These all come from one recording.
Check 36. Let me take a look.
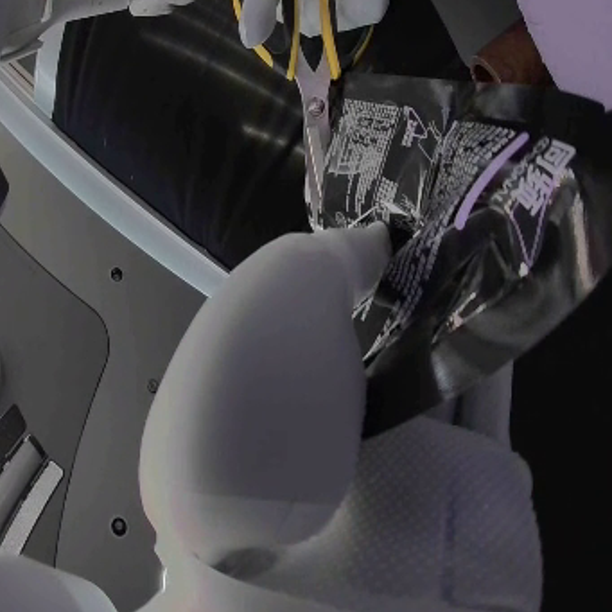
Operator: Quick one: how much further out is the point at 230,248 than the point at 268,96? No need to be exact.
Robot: 645mm
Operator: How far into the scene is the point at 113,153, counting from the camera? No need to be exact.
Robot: 1175mm
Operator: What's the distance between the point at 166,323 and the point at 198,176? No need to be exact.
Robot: 723mm
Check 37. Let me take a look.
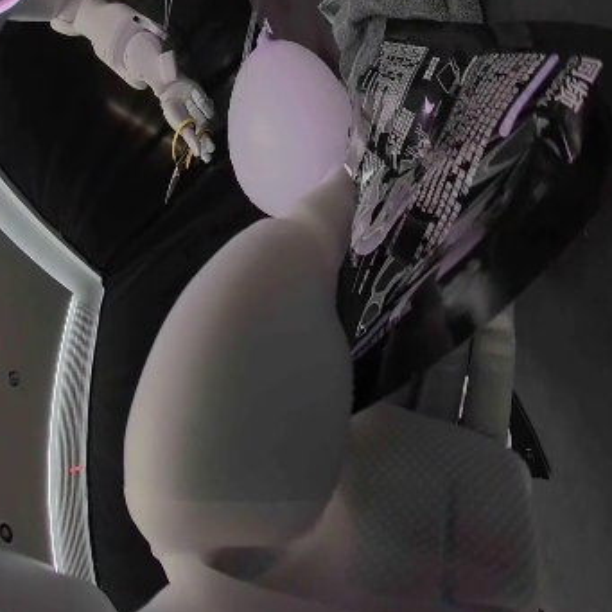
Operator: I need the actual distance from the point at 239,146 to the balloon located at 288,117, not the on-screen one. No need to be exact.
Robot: 63mm
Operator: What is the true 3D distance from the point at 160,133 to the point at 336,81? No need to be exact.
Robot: 1320mm
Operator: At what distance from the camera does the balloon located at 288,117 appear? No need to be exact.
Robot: 212mm
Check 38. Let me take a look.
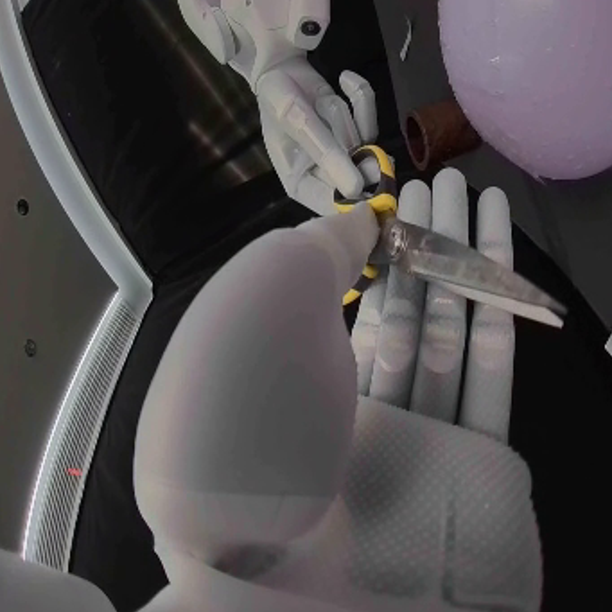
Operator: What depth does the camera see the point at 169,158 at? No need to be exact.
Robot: 1117mm
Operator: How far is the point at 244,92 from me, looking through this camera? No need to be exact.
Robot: 966mm
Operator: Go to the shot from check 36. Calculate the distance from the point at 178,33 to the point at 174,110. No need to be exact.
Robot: 333mm
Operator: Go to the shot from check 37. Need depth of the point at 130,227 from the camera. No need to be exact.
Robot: 1363mm
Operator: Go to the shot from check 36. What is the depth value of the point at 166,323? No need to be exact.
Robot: 1331mm
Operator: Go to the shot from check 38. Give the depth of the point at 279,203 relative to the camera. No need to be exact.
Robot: 1250mm
